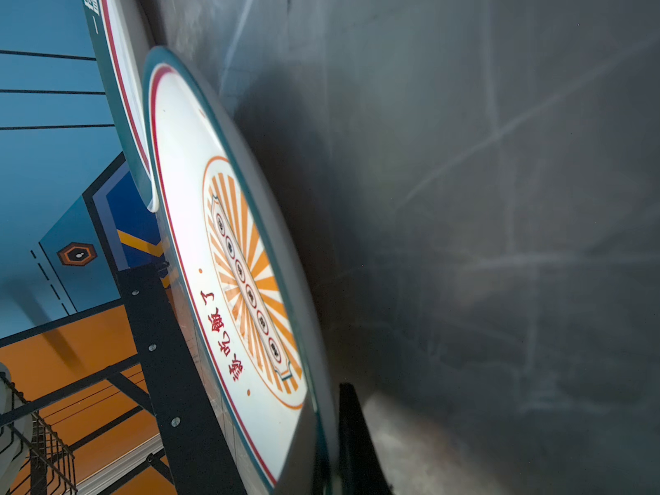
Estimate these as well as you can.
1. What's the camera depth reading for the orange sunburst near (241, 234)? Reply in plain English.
138 mm from the camera.
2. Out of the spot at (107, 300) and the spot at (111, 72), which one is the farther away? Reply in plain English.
The spot at (107, 300) lies farther out.
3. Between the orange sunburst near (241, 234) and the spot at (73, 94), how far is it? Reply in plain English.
About 369 mm apart.
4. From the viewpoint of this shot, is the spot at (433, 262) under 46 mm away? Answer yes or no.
no
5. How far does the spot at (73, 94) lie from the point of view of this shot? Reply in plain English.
Somewhere near 334 mm.
